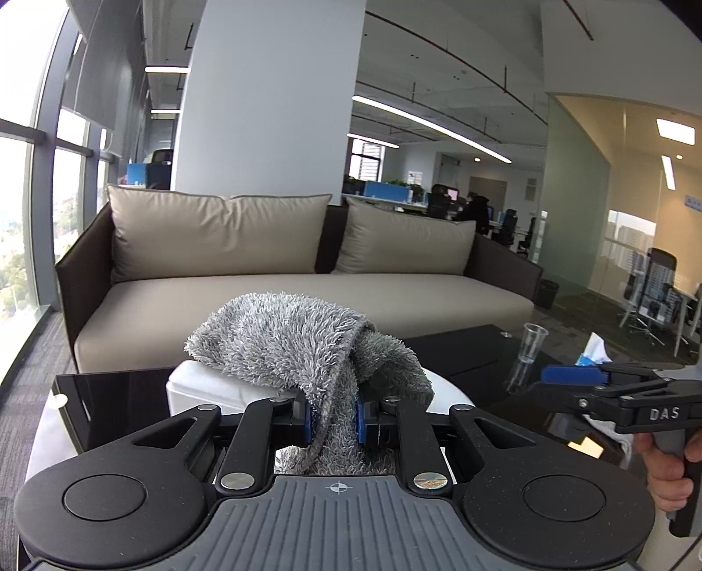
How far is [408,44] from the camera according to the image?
4.02 metres

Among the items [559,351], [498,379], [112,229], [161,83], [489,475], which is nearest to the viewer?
[489,475]

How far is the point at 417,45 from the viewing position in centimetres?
395.0

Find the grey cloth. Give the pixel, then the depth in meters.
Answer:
[303,347], 0.118 meters

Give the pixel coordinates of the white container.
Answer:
[206, 389]

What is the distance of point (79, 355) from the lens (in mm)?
698

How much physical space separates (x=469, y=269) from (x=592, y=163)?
3.22m

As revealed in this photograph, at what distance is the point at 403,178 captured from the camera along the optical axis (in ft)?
21.56

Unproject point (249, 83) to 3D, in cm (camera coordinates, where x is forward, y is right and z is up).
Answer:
(141.6, -47.0, 123.3)

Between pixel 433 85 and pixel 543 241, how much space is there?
14.996 ft

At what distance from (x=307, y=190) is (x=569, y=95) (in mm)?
3274

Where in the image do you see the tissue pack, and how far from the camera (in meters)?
[592,352], 0.631 meters

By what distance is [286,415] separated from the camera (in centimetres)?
10.1

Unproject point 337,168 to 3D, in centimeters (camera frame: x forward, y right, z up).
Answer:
(184.3, 0.8, 85.6)

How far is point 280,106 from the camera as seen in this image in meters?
1.54

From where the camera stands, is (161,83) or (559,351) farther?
(161,83)

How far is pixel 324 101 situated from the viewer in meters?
1.64

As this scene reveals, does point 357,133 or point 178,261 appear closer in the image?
point 178,261

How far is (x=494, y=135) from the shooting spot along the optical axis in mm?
6276

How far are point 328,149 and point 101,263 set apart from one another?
1389 millimetres
